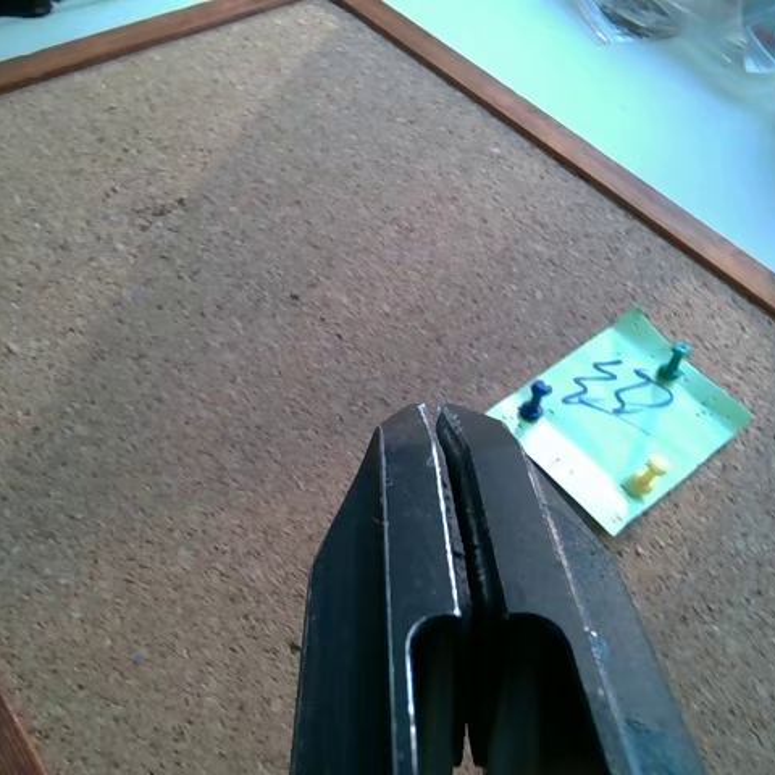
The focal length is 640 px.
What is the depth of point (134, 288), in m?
0.21
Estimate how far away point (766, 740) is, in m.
0.16
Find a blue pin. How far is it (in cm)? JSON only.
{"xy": [533, 402], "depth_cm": 20.0}
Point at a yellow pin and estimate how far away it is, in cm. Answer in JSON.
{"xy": [646, 475], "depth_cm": 19.4}
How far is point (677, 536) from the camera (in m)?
0.18
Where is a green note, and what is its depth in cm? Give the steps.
Position in the image: (622, 417)
Opposite edges: (567, 355), (681, 483)
Size in pixels = √((681 - 567)² + (483 - 355)²) = 171 px
True size ≈ 5.4 cm
Depth = focal length × true size / size in pixels = 640 × 5.4 / 171 = 20.2 cm
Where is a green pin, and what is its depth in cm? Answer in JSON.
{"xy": [674, 357], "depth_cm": 21.5}
